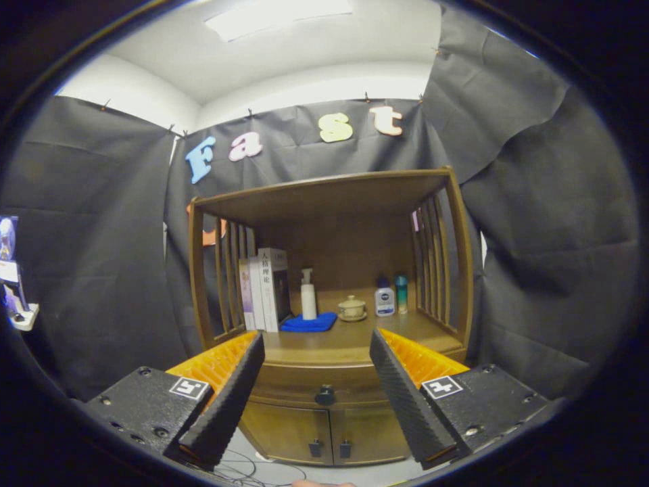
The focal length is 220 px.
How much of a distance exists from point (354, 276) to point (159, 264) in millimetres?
1067

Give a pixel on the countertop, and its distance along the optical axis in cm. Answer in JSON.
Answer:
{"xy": [347, 338], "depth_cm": 47.9}

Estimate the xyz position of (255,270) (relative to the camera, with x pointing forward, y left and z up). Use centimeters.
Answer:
(57.2, 18.9, -8.4)

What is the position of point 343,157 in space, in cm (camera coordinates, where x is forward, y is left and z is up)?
(111.7, -10.4, 54.2)

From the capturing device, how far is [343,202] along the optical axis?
520mm

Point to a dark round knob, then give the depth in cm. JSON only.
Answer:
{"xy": [324, 396], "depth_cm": 31.4}

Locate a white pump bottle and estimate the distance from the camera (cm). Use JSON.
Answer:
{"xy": [308, 296], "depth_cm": 66.4}

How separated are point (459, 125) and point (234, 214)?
1187mm

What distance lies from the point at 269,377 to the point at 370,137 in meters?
1.331

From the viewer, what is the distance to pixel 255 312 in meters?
0.563

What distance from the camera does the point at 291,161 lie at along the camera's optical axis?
1.144 meters

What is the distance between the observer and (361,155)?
1101mm

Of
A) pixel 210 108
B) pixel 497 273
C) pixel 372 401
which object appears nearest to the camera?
pixel 372 401

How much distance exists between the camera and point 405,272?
2.210 feet

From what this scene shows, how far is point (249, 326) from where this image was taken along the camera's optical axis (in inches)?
22.16

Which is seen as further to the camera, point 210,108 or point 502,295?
point 210,108

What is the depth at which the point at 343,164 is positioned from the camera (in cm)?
111.1

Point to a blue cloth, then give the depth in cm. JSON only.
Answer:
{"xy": [309, 322], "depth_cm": 56.9}

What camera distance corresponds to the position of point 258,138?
1.182 meters

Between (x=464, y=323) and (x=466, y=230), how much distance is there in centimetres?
19.6

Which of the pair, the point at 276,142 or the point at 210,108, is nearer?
the point at 276,142

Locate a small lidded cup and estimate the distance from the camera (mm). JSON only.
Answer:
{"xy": [351, 308], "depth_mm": 613}

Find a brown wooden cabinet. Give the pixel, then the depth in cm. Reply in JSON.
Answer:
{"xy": [328, 270], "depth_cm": 71.2}
